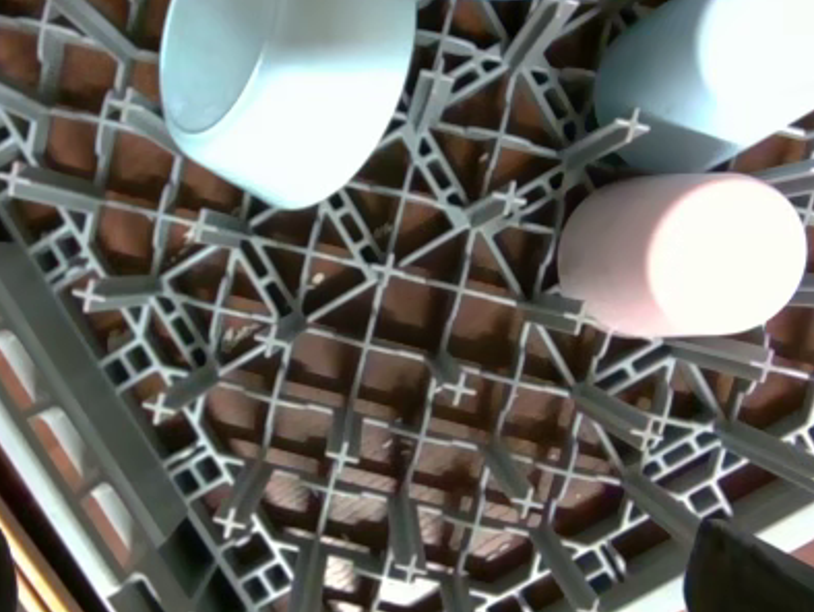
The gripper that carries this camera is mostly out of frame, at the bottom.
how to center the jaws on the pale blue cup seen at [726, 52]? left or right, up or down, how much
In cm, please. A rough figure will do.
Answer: right 13, up 7
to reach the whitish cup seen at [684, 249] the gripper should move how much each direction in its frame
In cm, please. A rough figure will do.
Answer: right 12, up 0, forward 16
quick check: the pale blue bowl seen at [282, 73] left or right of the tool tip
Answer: left
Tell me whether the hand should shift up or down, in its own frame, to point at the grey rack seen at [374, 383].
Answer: down
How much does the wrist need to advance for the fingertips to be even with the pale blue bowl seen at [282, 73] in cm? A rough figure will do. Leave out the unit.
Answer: 17
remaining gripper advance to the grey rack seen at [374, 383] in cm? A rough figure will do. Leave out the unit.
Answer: 24
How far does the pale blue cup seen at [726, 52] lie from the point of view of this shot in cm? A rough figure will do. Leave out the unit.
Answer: 23
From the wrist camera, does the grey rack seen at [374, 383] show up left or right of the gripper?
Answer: right
